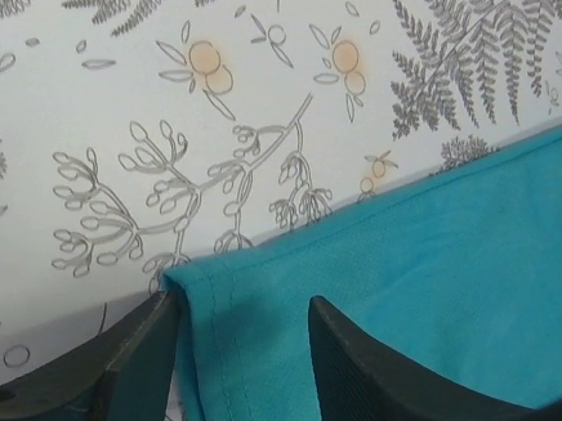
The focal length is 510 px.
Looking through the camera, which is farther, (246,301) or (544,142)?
(544,142)

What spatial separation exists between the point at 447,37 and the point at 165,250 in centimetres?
15.2

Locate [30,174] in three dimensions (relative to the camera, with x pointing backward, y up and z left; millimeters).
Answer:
(-129, 10, 66)

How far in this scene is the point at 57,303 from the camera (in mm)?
132

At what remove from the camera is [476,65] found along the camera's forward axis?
233 mm

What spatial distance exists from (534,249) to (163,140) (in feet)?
0.62

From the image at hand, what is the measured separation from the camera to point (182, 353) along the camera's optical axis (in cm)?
15.1

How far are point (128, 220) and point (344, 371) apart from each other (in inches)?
3.16

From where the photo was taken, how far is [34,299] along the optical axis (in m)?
0.13

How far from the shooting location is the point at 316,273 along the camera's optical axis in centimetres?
17.4

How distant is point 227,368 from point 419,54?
0.476 feet

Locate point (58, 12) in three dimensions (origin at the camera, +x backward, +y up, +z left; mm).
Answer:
(-134, 53, 60)

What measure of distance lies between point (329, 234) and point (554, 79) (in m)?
0.17

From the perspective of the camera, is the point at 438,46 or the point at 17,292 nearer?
the point at 17,292

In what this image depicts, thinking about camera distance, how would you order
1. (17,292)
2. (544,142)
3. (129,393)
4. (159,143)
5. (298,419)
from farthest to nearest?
1. (544,142)
2. (298,419)
3. (159,143)
4. (17,292)
5. (129,393)

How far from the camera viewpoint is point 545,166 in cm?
25.2

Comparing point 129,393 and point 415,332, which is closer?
point 129,393

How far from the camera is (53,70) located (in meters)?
0.13

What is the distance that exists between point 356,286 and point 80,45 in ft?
0.39

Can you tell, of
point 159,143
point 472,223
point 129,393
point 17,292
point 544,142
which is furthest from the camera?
point 544,142

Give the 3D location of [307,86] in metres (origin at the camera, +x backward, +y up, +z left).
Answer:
(-0.181, 0.043, -0.009)

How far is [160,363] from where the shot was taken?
122 millimetres

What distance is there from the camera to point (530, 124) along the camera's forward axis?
25.6 cm
